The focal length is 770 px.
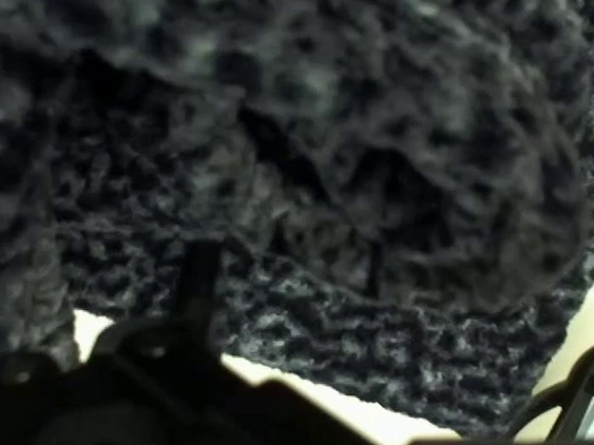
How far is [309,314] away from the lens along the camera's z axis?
0.280m

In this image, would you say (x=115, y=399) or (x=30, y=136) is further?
(x=30, y=136)

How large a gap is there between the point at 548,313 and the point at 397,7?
0.653 ft

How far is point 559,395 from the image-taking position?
35.4cm

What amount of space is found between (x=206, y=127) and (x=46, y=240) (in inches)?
1.90

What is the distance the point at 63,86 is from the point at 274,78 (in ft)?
0.163

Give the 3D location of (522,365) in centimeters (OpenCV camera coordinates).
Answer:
(8.5, 5.4, 29.9)

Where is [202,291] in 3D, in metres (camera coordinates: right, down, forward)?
(-0.016, 0.012, 0.133)

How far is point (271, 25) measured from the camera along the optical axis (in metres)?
0.118

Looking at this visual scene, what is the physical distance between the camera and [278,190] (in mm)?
160

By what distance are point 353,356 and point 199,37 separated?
0.193m

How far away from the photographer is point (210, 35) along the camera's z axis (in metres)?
0.118

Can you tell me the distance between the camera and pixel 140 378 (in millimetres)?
109

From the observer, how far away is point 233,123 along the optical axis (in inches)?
6.04

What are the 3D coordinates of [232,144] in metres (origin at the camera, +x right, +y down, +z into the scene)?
(-0.013, -0.016, 0.155)

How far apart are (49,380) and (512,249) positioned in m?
0.084

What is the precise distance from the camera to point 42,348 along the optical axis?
17.2 cm

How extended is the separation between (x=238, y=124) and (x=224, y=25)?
3.8 centimetres

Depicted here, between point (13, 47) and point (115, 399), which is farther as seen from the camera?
point (13, 47)

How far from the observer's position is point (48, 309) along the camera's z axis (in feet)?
0.594
